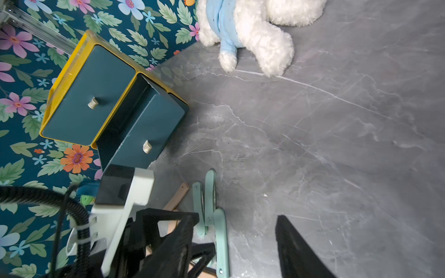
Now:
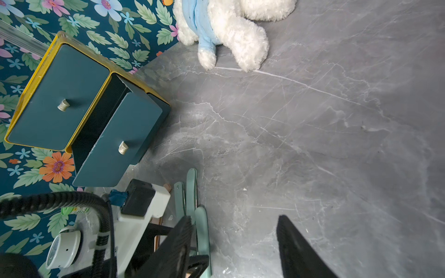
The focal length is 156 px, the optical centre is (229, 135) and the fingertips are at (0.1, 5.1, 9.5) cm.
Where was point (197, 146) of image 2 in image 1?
[216, 148]
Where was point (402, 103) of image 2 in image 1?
[439, 121]
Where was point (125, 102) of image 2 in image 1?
[152, 103]
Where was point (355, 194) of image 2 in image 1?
[383, 210]
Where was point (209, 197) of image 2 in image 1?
[228, 200]
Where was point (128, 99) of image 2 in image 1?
[155, 101]
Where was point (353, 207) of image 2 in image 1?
[381, 223]
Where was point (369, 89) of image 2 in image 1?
[401, 104]
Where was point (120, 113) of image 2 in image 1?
[147, 114]
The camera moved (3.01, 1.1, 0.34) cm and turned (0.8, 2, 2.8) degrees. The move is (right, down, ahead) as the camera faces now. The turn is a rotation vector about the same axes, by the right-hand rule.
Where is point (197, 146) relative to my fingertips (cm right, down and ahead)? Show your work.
Same point in image 1: (216, 148)
Lens distortion: small
Corrected for the turn = (216, 148) rotated by (-0.8, -2, -2.8) degrees = (211, 151)
Shift in x = 211 - 197 = 14 px
Pixels from centre = 211 - 229 = -18 px
Depth = (focal length × move right - pixels from centre × move ahead) / shift = (156 × 3.01 - (-18) × 0.34) / 14 = (469.56 - (-6.12)) / 14 = 475.68 / 14 = 34.0 cm
Right of the camera ≈ -6.9 cm
Down from the camera ≈ 2.1 cm
Offset = (right, down, depth) - fingertips = (-6.9, 2.1, 34.0) - (0.1, 5.1, 9.5) = (-7.0, -3.0, 24.5) cm
Between the fingers? no
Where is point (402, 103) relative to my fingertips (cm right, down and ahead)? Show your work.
Same point in image 1: (439, 121)
Lens distortion: small
Corrected for the turn = (439, 121) rotated by (-0.8, -2, -2.8) degrees = (423, 114)
Shift in x = 423 - 402 = 21 px
Pixels from centre = 423 - 229 = 194 px
Depth = (focal length × move right - pixels from centre × move ahead) / shift = (156 × 3.01 - 194 × 0.34) / 21 = (469.56 - 65.96) / 21 = 403.6 / 21 = 19.2 cm
Right of the camera ≈ 21.4 cm
Down from the camera ≈ -3.6 cm
Offset = (right, down, depth) - fingertips = (21.4, -3.6, 19.2) - (0.1, 5.1, 9.5) = (21.3, -8.7, 9.7) cm
Between the fingers? no
